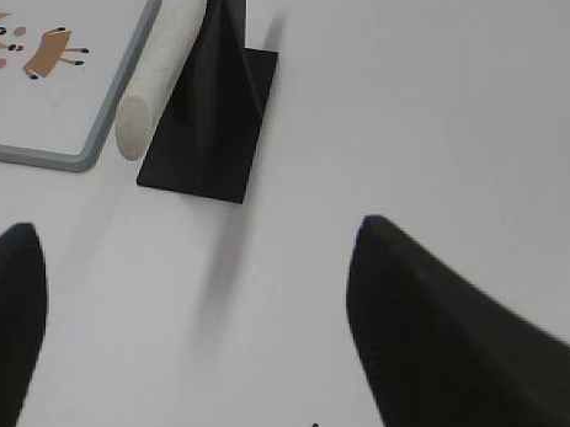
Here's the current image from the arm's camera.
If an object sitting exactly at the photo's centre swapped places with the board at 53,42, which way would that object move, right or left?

left

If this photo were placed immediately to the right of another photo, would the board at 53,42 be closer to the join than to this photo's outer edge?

yes

